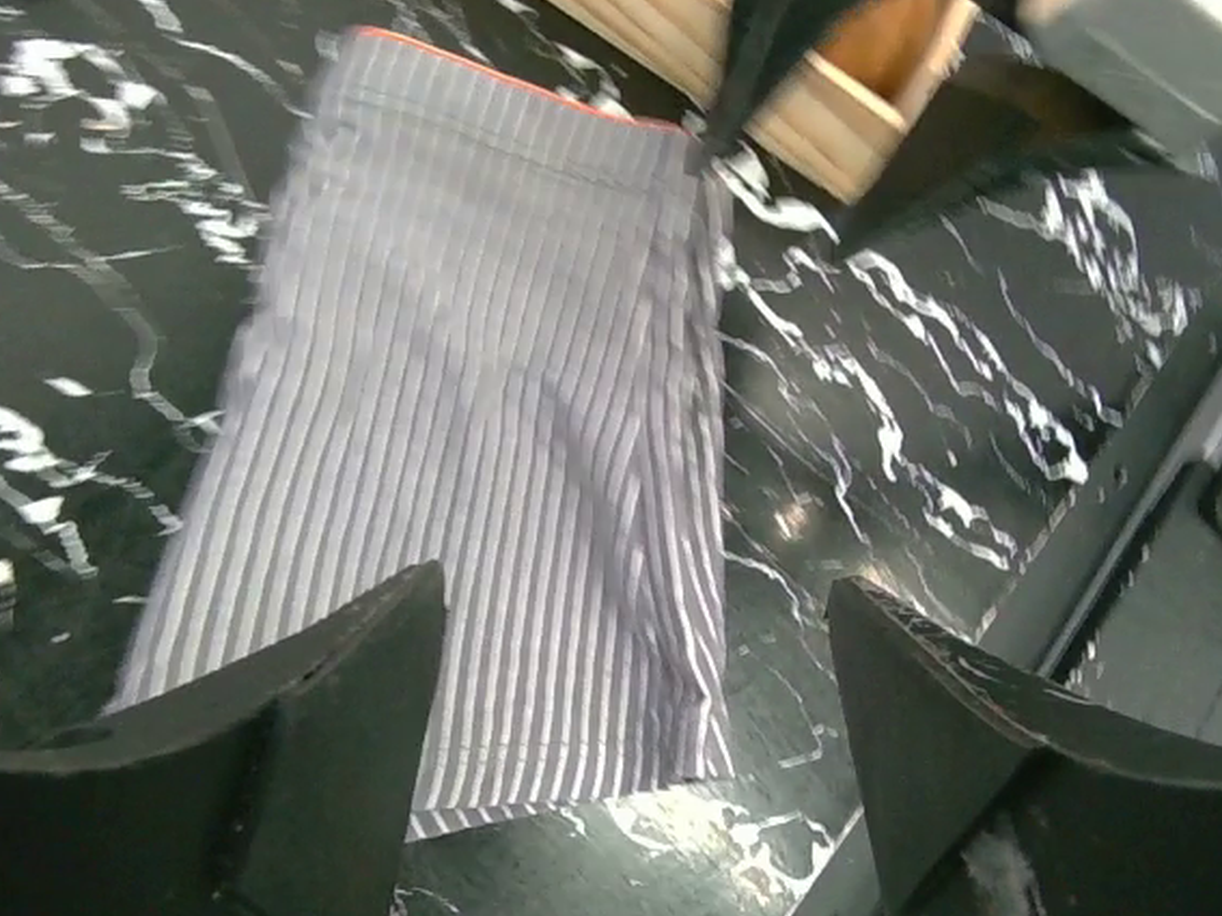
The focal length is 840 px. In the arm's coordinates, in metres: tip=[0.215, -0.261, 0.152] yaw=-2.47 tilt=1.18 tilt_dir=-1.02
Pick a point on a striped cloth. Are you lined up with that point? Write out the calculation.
Striped cloth: pixel (473, 382)
Going straight down, the gripper lands at: (527, 664)
Error right in the picture ≈ -0.025 m
Error up in the picture ≈ 0.095 m
Picture right, in the arm's axes = (cos(yaw), sin(yaw)) = (cos(-2.47), sin(-2.47)) = (-0.783, -0.622)
Picture up, in the arm's axes = (-sin(yaw), cos(yaw)) = (0.622, -0.783)
Move = error right * picture right + error up * picture up = -0.025 * (-0.783, -0.622) + 0.095 * (0.622, -0.783) = (0.079, -0.059) m
Goal = tip + move = (0.215, -0.261) + (0.079, -0.059) = (0.294, -0.320) m
Length of the move = sqrt(0.079^2 + (-0.059)^2) = 0.099 m
Lined up (within 0.02 m)? 0.099 >= 0.02, so no
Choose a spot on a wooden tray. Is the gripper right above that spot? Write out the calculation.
Wooden tray: pixel (660, 11)
Going straight down, the gripper lands at: (527, 664)
Error right in the picture ≈ 0.033 m
Error up in the picture ≈ 0.249 m
Picture right, in the arm's axes = (cos(yaw), sin(yaw)) = (cos(-2.47), sin(-2.47)) = (-0.783, -0.622)
Picture up, in the arm's axes = (-sin(yaw), cos(yaw)) = (0.622, -0.783)
Move = error right * picture right + error up * picture up = 0.033 * (-0.783, -0.622) + 0.249 * (0.622, -0.783) = (0.129, -0.215) m
Goal = tip + move = (0.215, -0.261) + (0.129, -0.215) = (0.344, -0.476) m
Length of the move = sqrt(0.129^2 + (-0.215)^2) = 0.251 m
Lined up (within 0.02 m)? 0.251 >= 0.02, so no
